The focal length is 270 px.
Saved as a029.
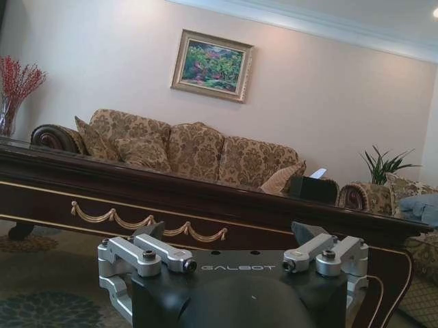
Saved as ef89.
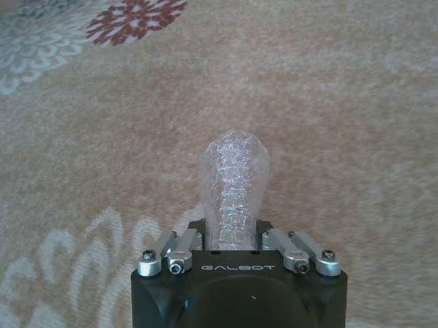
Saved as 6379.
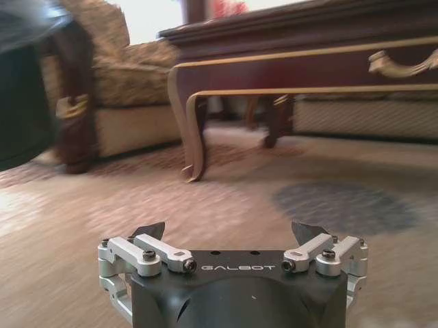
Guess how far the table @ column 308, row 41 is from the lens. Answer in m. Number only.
0.65
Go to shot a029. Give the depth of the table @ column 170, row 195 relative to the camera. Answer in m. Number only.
0.78
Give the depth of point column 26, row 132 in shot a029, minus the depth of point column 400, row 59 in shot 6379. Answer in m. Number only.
2.23
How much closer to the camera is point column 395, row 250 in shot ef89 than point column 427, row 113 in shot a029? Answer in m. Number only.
2.96
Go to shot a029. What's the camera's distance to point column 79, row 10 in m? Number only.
2.86
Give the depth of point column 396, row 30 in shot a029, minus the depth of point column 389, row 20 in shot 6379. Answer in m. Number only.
2.49
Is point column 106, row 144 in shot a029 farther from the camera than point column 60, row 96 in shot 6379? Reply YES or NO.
YES
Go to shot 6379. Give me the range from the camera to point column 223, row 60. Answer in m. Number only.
0.77
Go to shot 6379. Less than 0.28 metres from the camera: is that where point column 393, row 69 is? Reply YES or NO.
NO
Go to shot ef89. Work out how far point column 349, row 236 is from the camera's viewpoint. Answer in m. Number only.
0.21
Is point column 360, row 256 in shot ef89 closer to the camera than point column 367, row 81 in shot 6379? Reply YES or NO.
YES
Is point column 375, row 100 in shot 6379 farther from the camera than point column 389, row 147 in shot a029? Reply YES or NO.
NO
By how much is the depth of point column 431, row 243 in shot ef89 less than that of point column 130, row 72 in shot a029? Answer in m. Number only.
2.70
